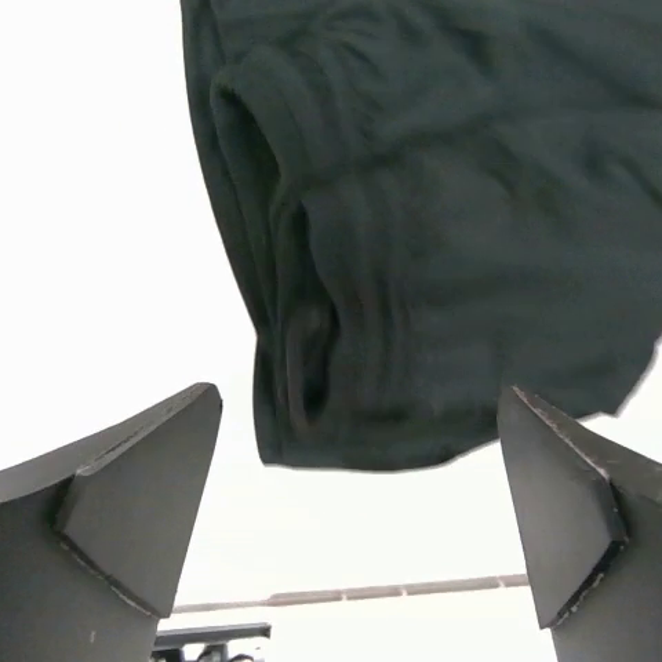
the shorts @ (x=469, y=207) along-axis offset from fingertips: 13.0 cm
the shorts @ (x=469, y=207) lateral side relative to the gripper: right
